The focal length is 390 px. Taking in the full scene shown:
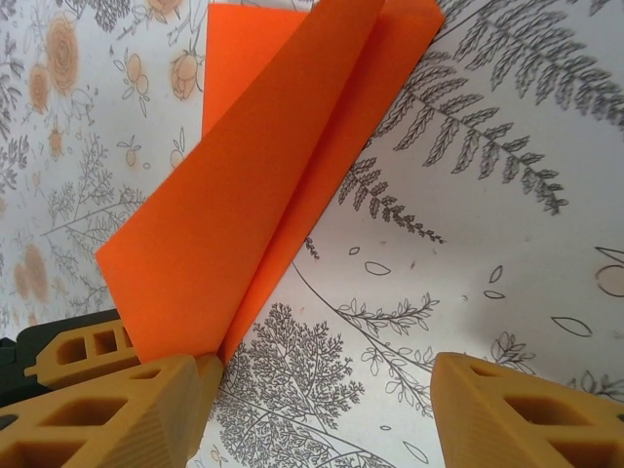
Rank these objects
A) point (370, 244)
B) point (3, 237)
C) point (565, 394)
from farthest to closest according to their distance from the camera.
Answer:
1. point (3, 237)
2. point (370, 244)
3. point (565, 394)

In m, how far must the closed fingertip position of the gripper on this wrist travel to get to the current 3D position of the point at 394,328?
0.035

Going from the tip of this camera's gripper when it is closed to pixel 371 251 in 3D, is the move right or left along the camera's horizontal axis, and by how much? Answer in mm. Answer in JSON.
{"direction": "right", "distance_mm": 18}

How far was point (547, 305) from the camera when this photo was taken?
0.302 feet

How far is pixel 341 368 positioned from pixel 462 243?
61 mm

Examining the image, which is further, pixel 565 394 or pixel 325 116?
pixel 325 116

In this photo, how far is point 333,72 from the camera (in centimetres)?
9.7

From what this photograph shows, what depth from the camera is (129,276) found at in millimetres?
107

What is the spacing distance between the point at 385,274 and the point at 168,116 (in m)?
0.119

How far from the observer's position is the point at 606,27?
0.256 feet

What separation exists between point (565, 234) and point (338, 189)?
6.3cm

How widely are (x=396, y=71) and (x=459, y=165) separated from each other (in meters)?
0.031

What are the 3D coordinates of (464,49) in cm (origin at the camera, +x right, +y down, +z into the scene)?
(3.8, -4.6, 9.4)

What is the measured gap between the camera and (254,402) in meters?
0.164

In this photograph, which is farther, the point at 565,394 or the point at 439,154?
the point at 439,154

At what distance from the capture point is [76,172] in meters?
0.232

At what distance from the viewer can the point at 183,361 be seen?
3.40 inches

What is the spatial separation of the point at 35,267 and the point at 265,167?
288mm

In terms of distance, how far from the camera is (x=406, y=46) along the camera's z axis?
0.100m

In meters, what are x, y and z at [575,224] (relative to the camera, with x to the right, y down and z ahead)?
(0.059, -0.002, 0.086)

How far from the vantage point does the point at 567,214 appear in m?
0.087

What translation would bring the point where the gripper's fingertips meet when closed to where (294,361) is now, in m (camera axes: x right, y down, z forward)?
(-0.007, 0.014, 0.052)

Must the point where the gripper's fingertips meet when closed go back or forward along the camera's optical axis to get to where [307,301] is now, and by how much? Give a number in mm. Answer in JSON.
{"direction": "forward", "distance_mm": 44}

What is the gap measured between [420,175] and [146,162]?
0.136 meters

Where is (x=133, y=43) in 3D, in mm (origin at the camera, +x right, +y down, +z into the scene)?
(-84, -88, 177)

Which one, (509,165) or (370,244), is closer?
(509,165)

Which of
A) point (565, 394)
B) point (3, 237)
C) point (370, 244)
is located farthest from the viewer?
point (3, 237)
